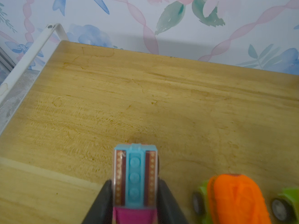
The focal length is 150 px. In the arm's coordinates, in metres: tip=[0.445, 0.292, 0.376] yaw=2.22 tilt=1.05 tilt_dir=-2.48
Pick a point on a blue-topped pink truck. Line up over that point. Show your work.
Blue-topped pink truck: at (135, 167)
Going straight down, the gripper lands at: (132, 188)
Offset right in the picture ~ 0.002 m
Offset up in the picture ~ 0.007 m
Picture right, in the arm's axes = (cos(yaw), sin(yaw)) = (cos(2.22), sin(2.22)) = (-0.605, 0.797)
Picture up, in the arm's axes = (-sin(yaw), cos(yaw)) = (-0.797, -0.605)
Move = offset right * picture right + offset up * picture up = 0.002 * (-0.605, 0.797) + 0.007 * (-0.797, -0.605) = (-0.007, -0.003) m
Goal = tip + move = (0.445, 0.292) + (-0.007, -0.003) = (0.438, 0.289) m
Distance to move = sqrt((-0.007)**2 + (-0.003)**2) = 0.008 m
Already lined up (within 0.02 m)? 0.008 < 0.02, so yes
